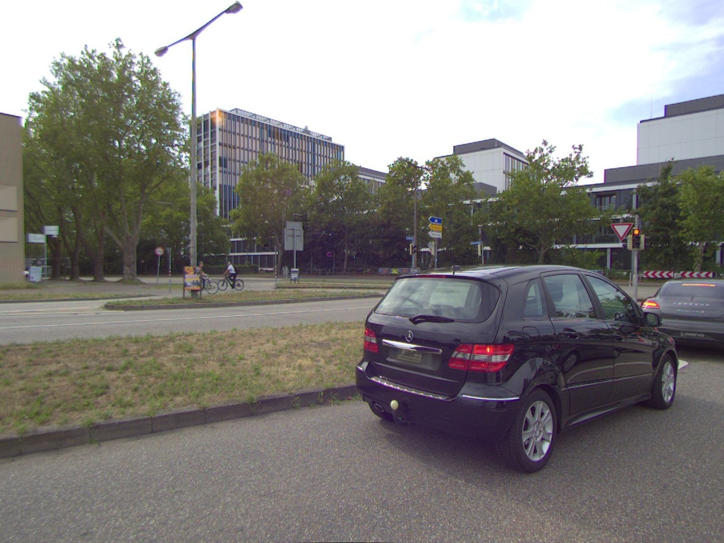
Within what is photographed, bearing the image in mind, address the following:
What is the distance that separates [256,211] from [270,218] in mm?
2491

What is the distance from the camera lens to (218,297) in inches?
645

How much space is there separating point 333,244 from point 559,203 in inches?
1079

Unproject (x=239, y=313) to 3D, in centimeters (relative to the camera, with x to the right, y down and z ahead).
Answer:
(-332, 110, 1191)

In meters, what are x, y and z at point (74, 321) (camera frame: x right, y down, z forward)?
(-6.46, 1.07, 9.84)

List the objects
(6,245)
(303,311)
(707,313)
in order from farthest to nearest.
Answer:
(6,245) → (303,311) → (707,313)

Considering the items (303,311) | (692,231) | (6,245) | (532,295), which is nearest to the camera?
(532,295)

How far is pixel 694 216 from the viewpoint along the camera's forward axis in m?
36.7

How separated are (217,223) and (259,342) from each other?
7400cm

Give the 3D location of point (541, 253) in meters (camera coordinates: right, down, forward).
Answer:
(18.12, -1.75, 45.50)

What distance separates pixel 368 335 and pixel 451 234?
47.7 meters

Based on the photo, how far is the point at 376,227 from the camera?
55266 mm

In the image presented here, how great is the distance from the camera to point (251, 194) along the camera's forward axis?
6325cm

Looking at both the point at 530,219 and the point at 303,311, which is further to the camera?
the point at 530,219

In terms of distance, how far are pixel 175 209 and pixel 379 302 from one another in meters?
74.5

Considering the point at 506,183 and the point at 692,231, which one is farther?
the point at 506,183

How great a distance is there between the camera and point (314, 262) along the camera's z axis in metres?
64.2

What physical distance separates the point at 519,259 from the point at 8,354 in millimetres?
44687

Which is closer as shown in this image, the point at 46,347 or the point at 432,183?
the point at 46,347

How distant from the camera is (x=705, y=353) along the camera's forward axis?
8372mm

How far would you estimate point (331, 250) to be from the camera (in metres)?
58.9

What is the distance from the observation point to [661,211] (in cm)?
3876

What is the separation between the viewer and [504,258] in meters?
46.3
